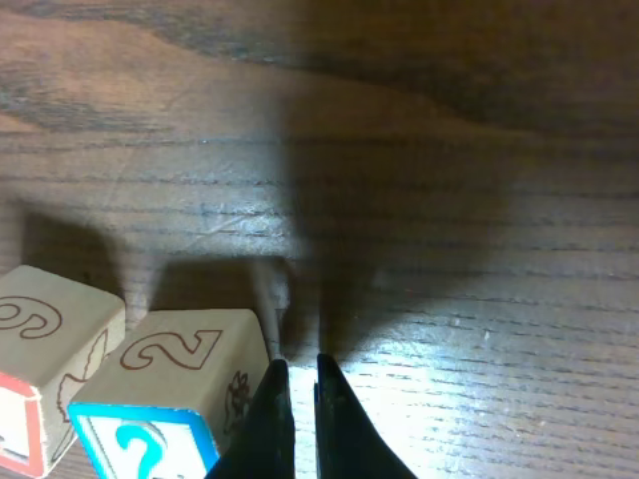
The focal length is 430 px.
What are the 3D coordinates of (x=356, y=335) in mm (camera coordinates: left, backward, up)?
(-8, -97, -21)

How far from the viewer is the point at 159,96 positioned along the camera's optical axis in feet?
0.264

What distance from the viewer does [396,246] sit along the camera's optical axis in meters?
0.086

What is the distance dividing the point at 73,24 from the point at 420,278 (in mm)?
82

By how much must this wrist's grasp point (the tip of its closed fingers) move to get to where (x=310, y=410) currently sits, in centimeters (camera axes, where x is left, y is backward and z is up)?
(-0.4, -1.4, -0.8)

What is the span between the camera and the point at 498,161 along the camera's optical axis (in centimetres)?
7.6

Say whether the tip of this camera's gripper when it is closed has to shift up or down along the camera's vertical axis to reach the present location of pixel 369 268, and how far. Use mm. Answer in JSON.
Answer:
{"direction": "up", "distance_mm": 29}

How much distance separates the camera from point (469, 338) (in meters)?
0.092

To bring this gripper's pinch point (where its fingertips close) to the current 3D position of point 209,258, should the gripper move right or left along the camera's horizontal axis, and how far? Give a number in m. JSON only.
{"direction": "left", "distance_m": 0.018}

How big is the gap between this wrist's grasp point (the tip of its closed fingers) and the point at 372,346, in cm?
2.1

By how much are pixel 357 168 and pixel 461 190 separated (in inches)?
0.75

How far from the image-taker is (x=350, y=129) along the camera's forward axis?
0.078 m

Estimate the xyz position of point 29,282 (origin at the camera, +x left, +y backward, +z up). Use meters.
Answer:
(0.070, -0.099, -0.010)

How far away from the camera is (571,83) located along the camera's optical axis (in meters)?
0.069

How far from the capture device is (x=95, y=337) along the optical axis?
0.303ft

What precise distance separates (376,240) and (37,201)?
0.254 ft

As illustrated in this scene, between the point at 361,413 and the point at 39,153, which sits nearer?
the point at 361,413

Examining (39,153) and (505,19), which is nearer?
(505,19)

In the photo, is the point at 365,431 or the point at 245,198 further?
the point at 245,198

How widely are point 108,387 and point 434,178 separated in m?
0.072

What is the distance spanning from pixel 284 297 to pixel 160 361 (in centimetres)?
2.9

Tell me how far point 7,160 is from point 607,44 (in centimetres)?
11.7

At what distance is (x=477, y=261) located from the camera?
0.085 meters

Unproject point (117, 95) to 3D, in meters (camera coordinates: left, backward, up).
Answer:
(0.039, -0.082, 0.028)

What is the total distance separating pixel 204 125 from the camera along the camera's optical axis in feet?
0.268
